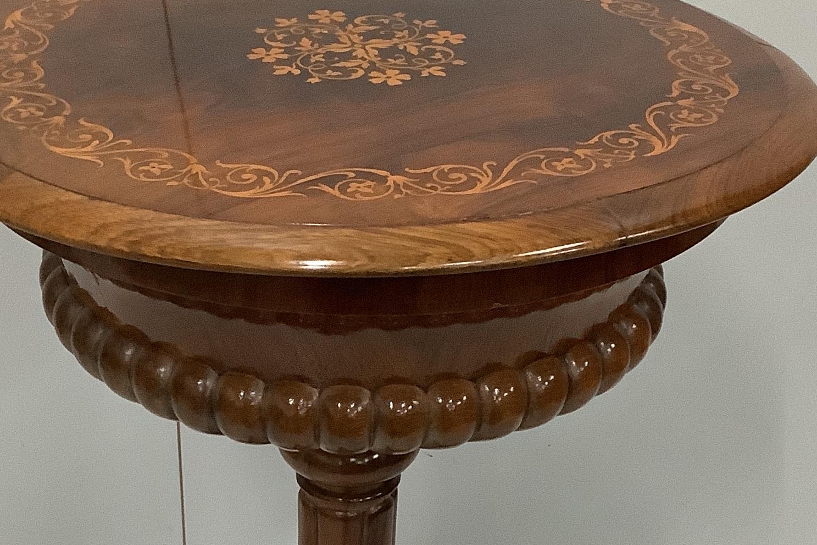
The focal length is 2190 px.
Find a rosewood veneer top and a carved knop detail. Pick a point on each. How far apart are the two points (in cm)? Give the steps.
Rosewood veneer top: pixel (348, 109), depth ~ 113.5 cm
Carved knop detail: pixel (348, 405), depth ~ 111.2 cm
Gap in the image plane ~ 15.4 cm
Depth gap = 113.5 - 111.2 = 2.3 cm
Straight-line distance = sqrt(gap in the image plane**2 + depth gap**2) = sqrt(15.4**2 + 2.3**2) = 15.6 cm
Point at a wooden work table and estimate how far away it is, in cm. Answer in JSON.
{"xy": [346, 340], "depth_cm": 109.7}
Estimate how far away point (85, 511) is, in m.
1.920
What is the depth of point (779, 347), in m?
1.872
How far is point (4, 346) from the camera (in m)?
1.821
